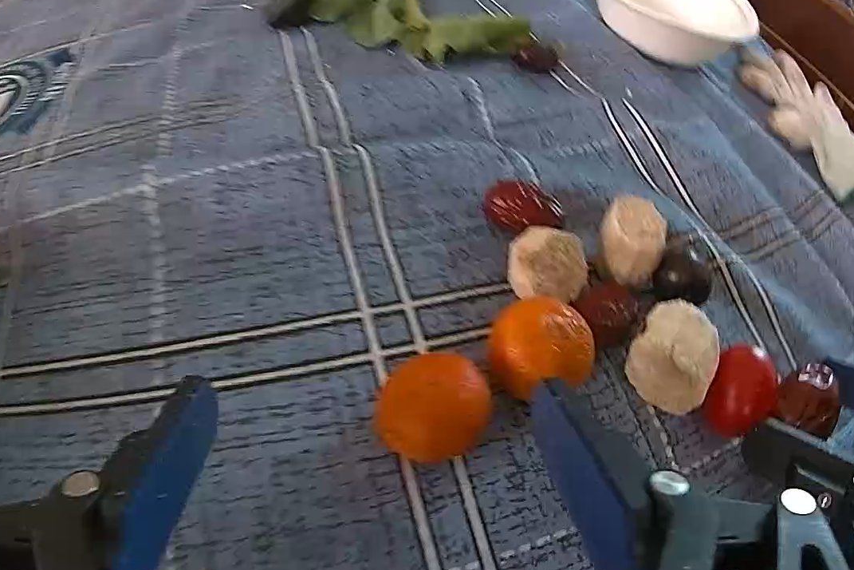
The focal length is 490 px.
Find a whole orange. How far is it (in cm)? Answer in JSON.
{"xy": [432, 413], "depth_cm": 11.9}
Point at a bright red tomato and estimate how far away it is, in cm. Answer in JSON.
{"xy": [737, 402], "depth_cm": 12.0}
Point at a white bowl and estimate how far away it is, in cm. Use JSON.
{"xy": [671, 5], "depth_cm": 32.7}
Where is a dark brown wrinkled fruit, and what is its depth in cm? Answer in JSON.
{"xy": [512, 204], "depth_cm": 18.0}
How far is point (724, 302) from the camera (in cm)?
16.9
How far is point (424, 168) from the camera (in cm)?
19.6
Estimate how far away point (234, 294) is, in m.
0.17
